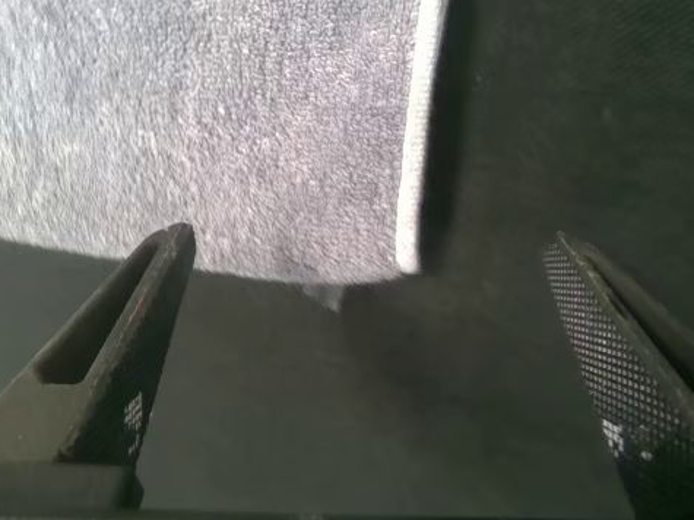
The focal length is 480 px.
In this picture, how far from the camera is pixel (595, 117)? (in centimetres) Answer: I'd say 13.3 cm.
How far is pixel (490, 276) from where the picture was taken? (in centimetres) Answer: It's roughly 15.1 cm from the lens.
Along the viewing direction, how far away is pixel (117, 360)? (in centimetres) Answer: About 8.0 cm from the camera.
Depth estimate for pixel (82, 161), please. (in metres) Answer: Looks like 0.170 m.
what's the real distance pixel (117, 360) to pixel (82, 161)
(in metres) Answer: It's about 0.119 m.
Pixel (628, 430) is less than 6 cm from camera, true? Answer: No.
